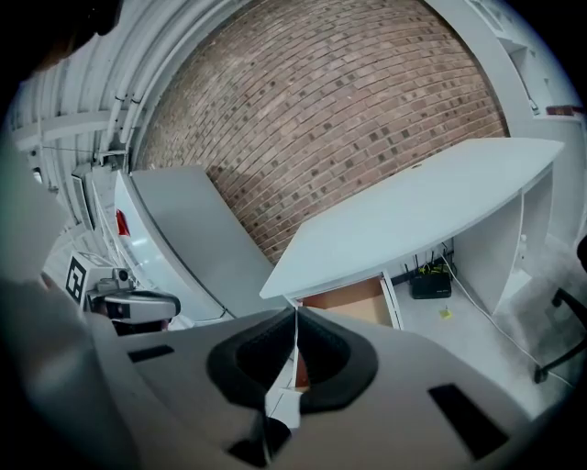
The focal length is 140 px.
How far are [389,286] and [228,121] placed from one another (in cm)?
116.0

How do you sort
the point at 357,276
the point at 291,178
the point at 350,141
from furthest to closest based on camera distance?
the point at 291,178, the point at 350,141, the point at 357,276

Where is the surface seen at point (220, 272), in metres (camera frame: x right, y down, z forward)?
(-0.383, 0.175, 0.643)

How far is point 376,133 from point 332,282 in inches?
30.33

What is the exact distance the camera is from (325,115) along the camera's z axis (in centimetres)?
57.6

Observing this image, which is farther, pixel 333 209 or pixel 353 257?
pixel 333 209

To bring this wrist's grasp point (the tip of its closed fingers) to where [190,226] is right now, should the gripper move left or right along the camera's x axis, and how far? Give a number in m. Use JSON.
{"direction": "left", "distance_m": 0.522}

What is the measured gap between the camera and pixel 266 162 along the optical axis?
0.757 m

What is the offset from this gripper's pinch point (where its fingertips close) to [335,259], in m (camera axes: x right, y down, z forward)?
(0.105, 0.001, 0.230)

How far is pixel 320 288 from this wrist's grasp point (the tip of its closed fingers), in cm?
22.8

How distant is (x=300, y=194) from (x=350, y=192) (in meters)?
0.291

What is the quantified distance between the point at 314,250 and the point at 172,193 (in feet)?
2.485

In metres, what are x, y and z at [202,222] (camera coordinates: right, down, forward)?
(-0.508, -0.082, 0.667)

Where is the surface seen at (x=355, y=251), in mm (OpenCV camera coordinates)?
(140, 34, 311)

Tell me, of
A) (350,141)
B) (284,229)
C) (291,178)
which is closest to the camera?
(350,141)

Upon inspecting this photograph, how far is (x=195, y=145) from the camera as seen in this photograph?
0.785 metres

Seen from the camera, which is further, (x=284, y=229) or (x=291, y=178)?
(x=284, y=229)

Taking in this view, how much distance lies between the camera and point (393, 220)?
0.317 metres

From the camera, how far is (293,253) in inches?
20.70

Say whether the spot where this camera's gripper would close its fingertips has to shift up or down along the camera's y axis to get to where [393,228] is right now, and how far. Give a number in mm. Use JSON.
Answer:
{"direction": "up", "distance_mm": 76}

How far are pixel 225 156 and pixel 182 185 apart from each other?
34.2 centimetres

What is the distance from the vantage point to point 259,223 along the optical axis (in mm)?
954

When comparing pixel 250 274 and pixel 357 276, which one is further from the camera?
pixel 250 274

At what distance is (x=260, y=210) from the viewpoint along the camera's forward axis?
0.907 meters

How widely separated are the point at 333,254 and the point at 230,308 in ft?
1.842

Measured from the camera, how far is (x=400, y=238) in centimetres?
25.1

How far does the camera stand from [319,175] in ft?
2.394
